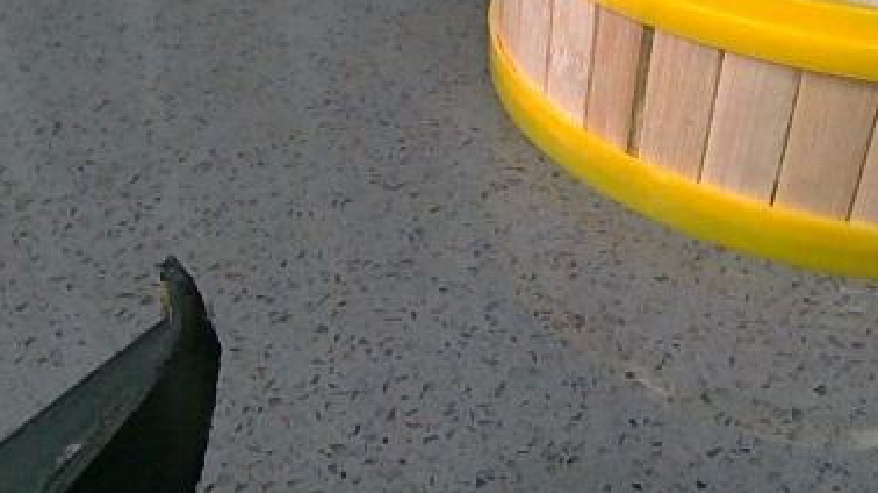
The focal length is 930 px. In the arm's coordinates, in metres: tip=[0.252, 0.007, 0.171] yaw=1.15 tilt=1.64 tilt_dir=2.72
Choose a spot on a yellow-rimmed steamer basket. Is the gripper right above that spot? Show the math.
Yellow-rimmed steamer basket: pixel (809, 129)
Where the gripper would land: below the image
Error right in the image ≈ 0.058 m
Error up in the image ≈ 0.106 m
Image right, in the arm's axes = (cos(yaw), sin(yaw)) = (cos(1.15), sin(1.15)) = (0.408, 0.913)
Image up, in the arm's axes = (-sin(yaw), cos(yaw)) = (-0.913, 0.408)
Move = error right × image right + error up × image up = 0.058 × (0.408, 0.913) + 0.106 × (-0.913, 0.408) = (-0.073, 0.096) m
Goal = tip + move = (0.252, 0.007) + (-0.073, 0.096) = (0.179, 0.103) m
Length of the move = √((-0.073)² + 0.096²) = 0.121 m
Lined up (within 0.02 m)? 0.121 ≥ 0.02, so no
